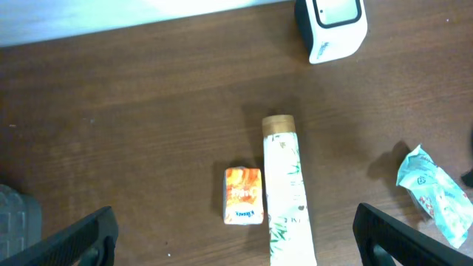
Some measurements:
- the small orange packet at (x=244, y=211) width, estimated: 5 cm
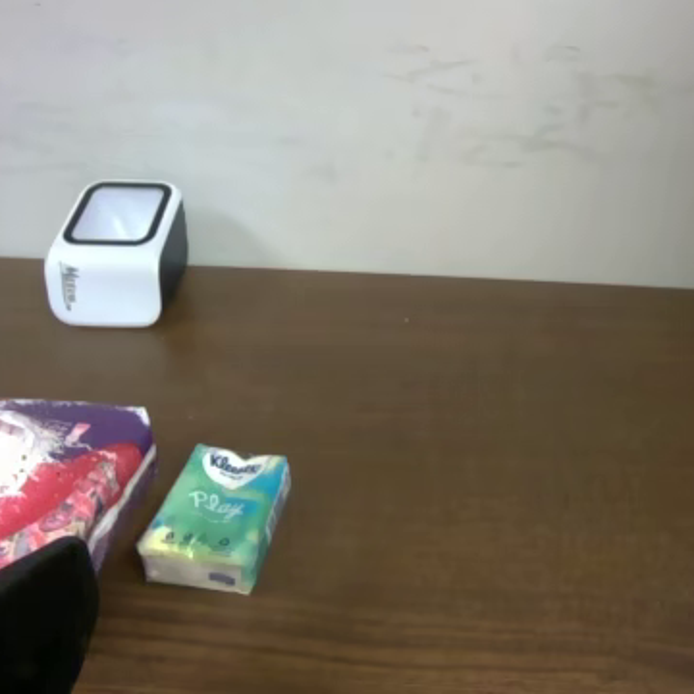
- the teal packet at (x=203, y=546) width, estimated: 6 cm
